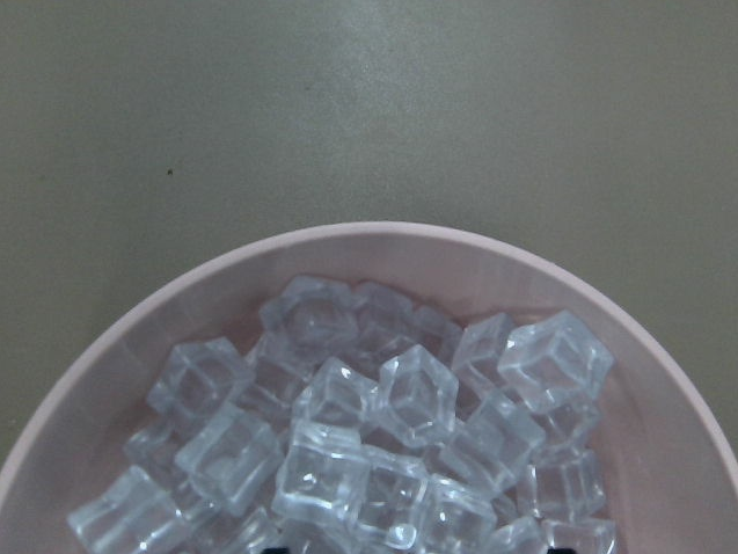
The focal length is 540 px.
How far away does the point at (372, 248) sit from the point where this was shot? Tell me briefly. Around 15.2 centimetres.
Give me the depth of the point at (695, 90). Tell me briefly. I'd estimate 27.2 centimetres.
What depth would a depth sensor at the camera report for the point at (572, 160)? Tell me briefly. Around 26.0 centimetres.
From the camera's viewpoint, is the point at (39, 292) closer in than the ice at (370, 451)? nope
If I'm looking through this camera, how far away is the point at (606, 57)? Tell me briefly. That's 27.0 centimetres.
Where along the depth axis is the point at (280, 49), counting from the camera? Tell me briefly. I'd say 25.5 centimetres.
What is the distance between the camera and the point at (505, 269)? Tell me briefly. Roughly 15.4 centimetres from the viewpoint.
